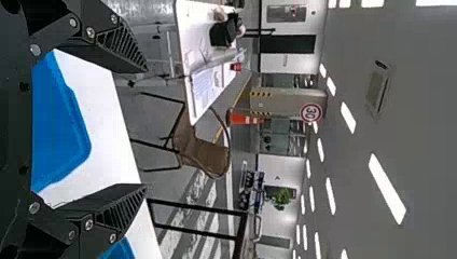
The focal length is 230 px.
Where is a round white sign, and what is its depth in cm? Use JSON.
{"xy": [310, 112], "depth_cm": 489.5}
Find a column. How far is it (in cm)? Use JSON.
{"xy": [289, 100], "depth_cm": 815.2}
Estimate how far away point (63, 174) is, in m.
0.35
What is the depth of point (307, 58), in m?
9.27
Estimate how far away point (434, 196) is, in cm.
236.1
